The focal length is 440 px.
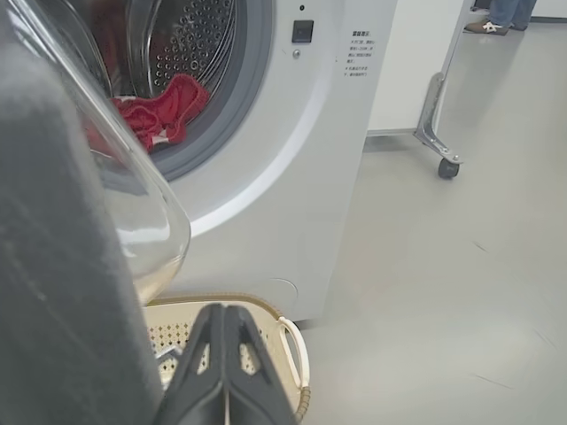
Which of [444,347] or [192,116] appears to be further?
[444,347]

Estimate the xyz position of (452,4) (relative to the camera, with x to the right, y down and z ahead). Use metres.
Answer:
(0.403, -0.500, 1.140)

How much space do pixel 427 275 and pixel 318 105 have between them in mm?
518

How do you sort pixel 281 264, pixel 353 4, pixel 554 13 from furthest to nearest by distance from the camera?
pixel 554 13, pixel 281 264, pixel 353 4

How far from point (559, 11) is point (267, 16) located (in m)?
3.428

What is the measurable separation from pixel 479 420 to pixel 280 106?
1.675ft

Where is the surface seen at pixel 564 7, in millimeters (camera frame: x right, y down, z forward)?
(1813, -1328, 3123)

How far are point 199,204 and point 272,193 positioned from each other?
9.0 cm

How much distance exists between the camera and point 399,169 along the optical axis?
48.76 inches

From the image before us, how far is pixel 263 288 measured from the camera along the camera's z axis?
633mm

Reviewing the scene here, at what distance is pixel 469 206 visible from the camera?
3.686 ft

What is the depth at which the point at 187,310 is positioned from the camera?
22.40 inches

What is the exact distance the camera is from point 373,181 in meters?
1.173

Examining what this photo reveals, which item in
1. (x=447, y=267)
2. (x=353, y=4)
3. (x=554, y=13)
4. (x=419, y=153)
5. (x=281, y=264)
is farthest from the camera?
(x=554, y=13)

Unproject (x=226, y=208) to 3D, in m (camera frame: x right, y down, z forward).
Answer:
(-0.070, -0.004, 0.540)

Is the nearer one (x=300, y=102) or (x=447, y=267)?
(x=300, y=102)

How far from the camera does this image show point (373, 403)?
2.067ft

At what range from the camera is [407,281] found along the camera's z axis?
34.10 inches

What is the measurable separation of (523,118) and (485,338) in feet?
3.765

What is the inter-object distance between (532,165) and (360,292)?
825mm

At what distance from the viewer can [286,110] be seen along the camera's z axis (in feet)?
1.637

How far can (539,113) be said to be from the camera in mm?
1717

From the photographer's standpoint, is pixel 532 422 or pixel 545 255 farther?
pixel 545 255
